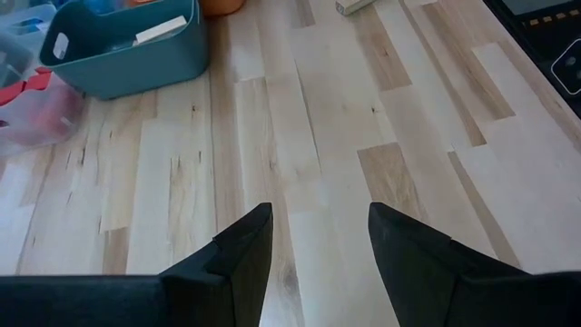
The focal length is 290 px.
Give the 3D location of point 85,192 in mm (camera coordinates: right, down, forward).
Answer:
(-256, 31, 359)

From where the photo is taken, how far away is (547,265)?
249mm

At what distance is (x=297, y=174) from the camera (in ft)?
1.07

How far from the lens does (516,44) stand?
366 mm

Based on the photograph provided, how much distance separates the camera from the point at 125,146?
15.11 inches

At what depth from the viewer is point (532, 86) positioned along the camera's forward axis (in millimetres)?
334

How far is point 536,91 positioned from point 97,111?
0.57 m

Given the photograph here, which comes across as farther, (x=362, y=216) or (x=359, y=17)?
(x=359, y=17)

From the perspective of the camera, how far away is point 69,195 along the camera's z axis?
360 millimetres

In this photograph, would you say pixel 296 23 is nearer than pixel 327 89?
No

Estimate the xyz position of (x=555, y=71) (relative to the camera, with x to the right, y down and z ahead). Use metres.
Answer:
(0.290, -0.106, 0.323)

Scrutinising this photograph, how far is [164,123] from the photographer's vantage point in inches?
15.42

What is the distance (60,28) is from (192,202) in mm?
330

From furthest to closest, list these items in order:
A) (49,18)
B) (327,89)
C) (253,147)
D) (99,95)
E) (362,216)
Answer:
1. (49,18)
2. (99,95)
3. (327,89)
4. (253,147)
5. (362,216)

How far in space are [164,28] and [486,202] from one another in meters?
0.48

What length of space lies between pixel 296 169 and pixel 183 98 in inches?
7.88

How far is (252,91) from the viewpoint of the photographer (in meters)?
0.40
